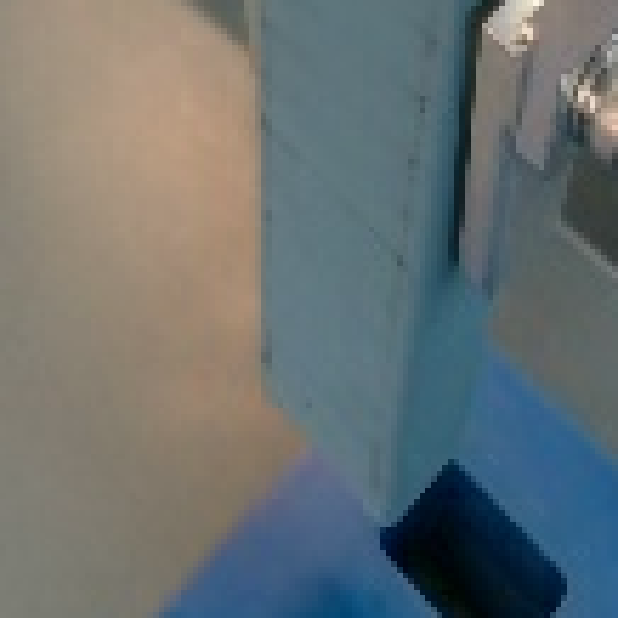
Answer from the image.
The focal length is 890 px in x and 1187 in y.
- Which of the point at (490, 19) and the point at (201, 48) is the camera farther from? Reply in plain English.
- Of the point at (490, 19) and the point at (201, 48), the one with the larger depth is the point at (201, 48).
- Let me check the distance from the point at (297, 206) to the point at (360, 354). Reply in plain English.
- The 3D distance between the point at (297, 206) and the point at (360, 354) comes to 0.9 inches.
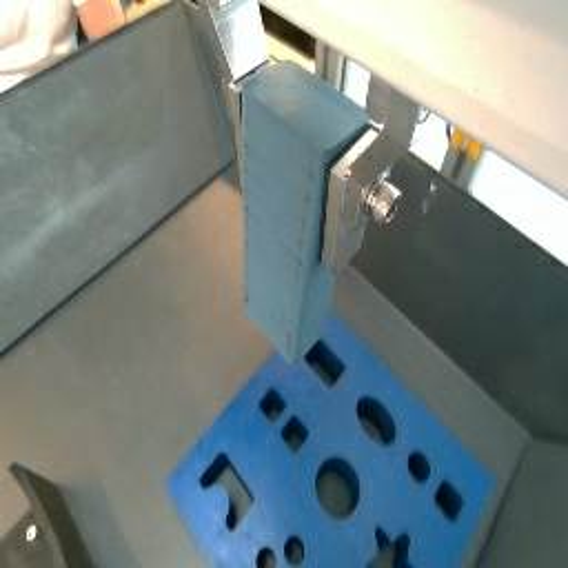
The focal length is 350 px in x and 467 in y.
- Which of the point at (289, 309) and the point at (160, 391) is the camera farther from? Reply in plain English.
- Of the point at (289, 309) and the point at (160, 391), the one with the larger depth is the point at (160, 391).
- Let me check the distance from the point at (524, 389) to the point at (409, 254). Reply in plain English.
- The 3D distance between the point at (524, 389) and the point at (409, 254) comes to 6.6 inches.
